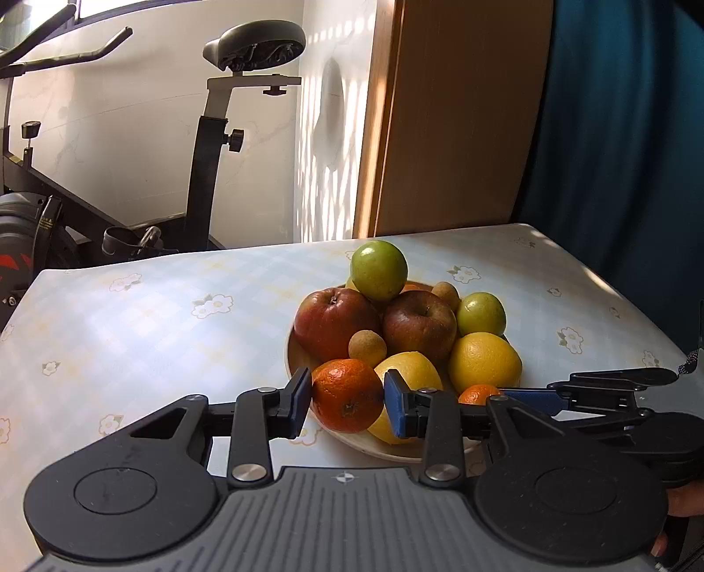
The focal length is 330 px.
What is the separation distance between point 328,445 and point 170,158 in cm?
94.2

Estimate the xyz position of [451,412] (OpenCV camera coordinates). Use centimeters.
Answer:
(3.0, 3.3, 8.7)

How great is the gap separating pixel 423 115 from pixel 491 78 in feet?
0.471

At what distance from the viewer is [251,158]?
919mm

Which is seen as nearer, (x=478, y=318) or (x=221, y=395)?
(x=221, y=395)

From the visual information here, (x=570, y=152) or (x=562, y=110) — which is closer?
(x=562, y=110)

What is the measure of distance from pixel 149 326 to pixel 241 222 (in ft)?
2.676

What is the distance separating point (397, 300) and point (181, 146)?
2.896ft

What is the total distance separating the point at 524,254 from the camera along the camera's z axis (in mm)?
471

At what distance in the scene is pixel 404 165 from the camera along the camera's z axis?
451 mm

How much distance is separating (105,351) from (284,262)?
0.233 m

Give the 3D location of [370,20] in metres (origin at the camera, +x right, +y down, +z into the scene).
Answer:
(0.038, -0.422, 0.366)

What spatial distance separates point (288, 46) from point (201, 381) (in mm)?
624

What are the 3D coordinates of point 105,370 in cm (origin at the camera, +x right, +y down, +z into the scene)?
(-21.8, 6.6, 23.5)

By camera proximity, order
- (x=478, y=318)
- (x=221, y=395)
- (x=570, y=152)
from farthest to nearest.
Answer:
(x=570, y=152), (x=478, y=318), (x=221, y=395)

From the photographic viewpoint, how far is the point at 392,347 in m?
0.244

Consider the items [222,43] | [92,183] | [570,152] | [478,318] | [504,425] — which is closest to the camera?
[504,425]

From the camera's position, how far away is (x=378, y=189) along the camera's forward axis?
468 mm

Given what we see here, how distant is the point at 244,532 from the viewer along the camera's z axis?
0.043m

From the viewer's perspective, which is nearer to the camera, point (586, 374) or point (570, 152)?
point (586, 374)

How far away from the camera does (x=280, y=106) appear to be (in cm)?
84.9

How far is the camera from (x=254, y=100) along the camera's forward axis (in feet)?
2.656

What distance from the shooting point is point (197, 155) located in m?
0.605
